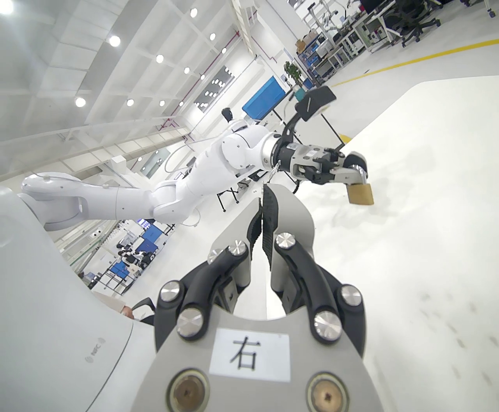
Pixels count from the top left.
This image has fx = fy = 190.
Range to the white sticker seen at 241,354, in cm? Approximately 5.1cm
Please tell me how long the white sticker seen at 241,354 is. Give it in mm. Approximately 22mm
